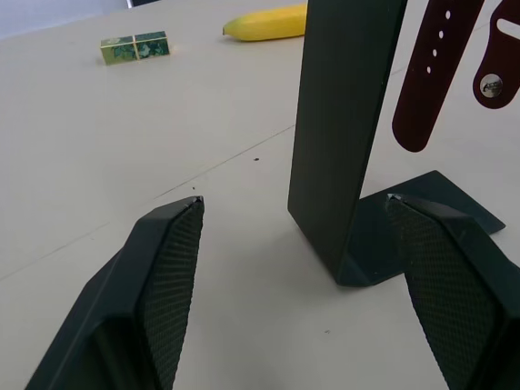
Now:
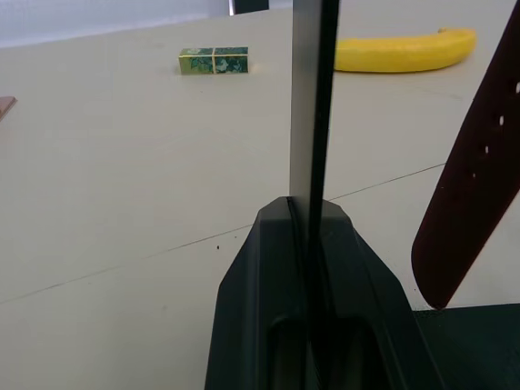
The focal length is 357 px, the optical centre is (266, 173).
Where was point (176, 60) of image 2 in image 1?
[99, 51]
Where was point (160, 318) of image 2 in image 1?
hidden
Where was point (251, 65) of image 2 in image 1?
[171, 47]
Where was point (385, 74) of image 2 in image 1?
[289, 37]
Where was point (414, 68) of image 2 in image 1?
hidden
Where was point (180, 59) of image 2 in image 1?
[102, 50]
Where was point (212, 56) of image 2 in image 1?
[133, 43]
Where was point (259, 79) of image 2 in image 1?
[181, 58]
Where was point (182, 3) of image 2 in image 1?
[77, 1]
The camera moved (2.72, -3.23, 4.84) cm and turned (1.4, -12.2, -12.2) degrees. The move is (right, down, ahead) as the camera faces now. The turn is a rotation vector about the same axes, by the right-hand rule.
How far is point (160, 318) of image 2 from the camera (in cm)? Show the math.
Same point in image 1: hidden, so can't triangulate
Depth by eye ≈ 17.2 cm
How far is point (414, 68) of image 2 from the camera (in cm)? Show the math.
Same point in image 1: hidden, so can't triangulate
Depth by eye ≈ 37.8 cm
